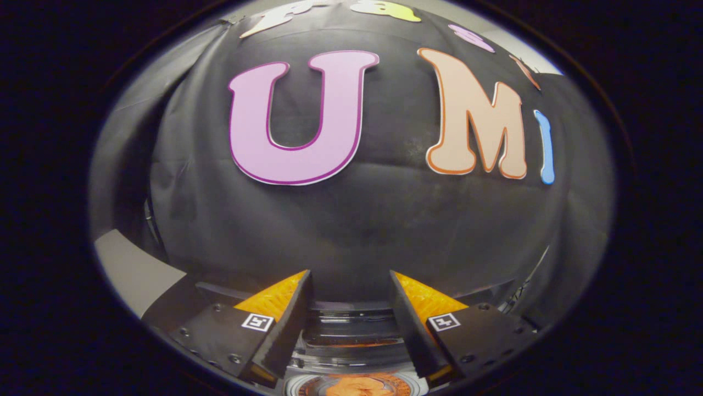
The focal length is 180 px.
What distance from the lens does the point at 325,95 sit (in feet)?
0.765

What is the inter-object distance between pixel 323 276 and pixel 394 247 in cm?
17.0

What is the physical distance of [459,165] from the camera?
255mm

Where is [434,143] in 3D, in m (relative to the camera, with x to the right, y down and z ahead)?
(0.128, -0.114, 0.258)

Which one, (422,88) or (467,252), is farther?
(467,252)

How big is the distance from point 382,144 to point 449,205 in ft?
0.577

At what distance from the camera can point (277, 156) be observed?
0.284m

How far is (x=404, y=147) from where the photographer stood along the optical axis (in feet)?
0.866

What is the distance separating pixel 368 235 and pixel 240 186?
28.0 centimetres

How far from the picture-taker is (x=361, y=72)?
0.212 metres

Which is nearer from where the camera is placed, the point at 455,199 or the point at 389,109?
the point at 389,109

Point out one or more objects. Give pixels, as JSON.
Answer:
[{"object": "washing machine", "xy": [351, 335]}]

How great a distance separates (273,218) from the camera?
1.071 feet

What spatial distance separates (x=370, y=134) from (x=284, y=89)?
0.615 feet

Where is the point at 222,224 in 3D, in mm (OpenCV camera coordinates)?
(-314, 53, 337)

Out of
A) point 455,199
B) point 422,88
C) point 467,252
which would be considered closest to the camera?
point 422,88

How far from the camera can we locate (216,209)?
32.7cm

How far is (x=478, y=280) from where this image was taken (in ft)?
1.249
